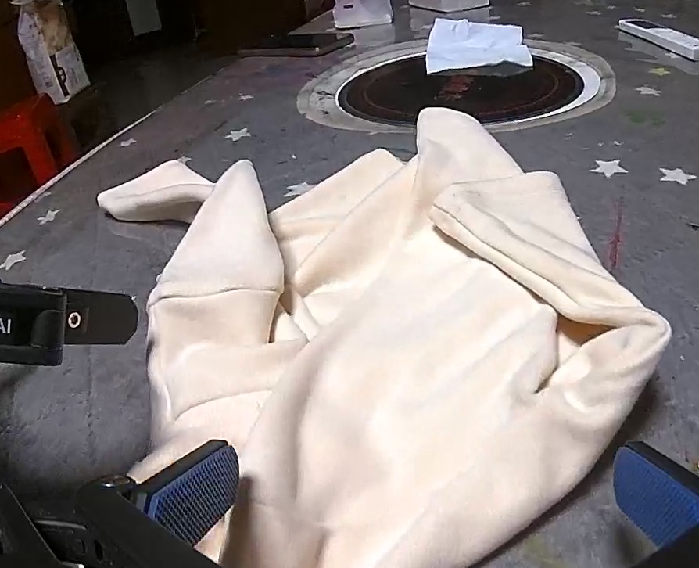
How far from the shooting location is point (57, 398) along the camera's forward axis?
0.263m

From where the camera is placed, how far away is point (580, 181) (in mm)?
345

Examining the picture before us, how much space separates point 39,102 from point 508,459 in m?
2.135

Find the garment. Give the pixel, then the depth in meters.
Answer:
(410,328), 0.238 meters

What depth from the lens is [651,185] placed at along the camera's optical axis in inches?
12.93

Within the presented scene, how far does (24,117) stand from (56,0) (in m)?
0.598

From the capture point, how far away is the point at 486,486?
0.166 metres

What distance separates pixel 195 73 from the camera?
3.545 m

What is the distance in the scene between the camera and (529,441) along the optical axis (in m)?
0.170

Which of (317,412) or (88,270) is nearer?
(317,412)

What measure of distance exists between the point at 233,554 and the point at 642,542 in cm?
12.8

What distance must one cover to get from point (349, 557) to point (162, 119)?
21.93 inches

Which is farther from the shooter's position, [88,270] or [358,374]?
[88,270]

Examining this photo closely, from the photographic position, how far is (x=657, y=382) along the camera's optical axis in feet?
0.681

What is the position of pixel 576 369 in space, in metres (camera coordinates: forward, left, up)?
(0.192, -0.080, -0.030)

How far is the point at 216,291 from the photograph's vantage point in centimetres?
23.2

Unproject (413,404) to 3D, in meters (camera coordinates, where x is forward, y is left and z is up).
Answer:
(0.201, -0.022, -0.042)
